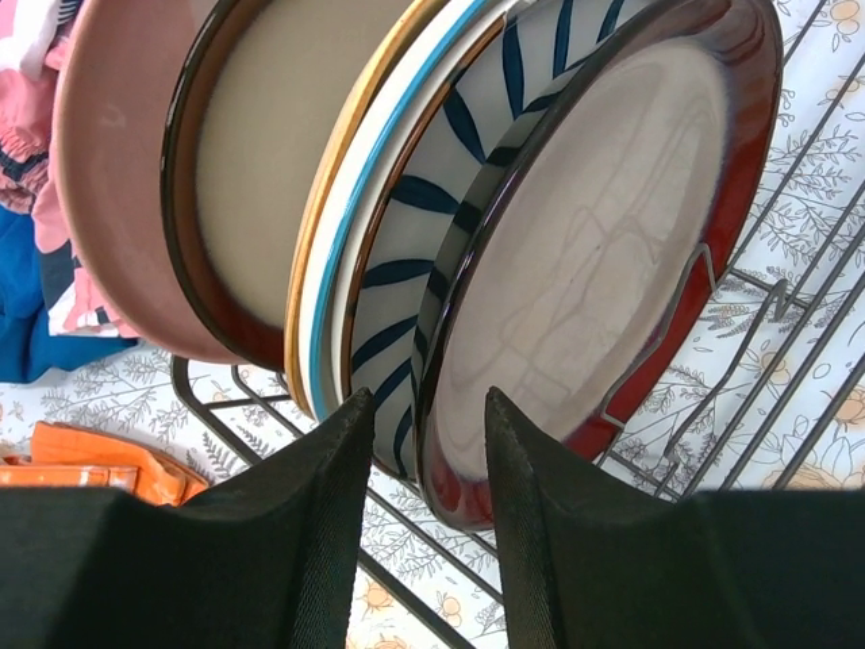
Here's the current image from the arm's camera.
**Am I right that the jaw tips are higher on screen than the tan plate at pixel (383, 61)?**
no

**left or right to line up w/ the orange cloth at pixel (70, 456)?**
left

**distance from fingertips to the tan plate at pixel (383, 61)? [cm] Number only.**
8.7

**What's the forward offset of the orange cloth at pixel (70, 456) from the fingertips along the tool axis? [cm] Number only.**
9.0

